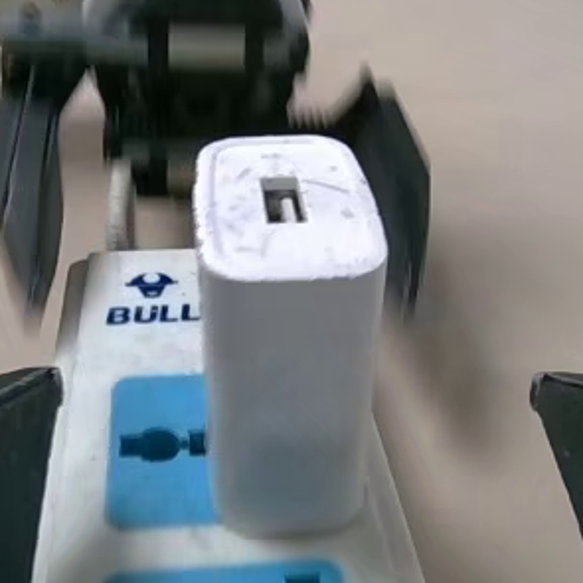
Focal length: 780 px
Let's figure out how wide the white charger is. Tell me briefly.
The real-world width of the white charger is close to 0.020 m.
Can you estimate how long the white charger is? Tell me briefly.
Physically, the white charger is about 0.054 m in length.
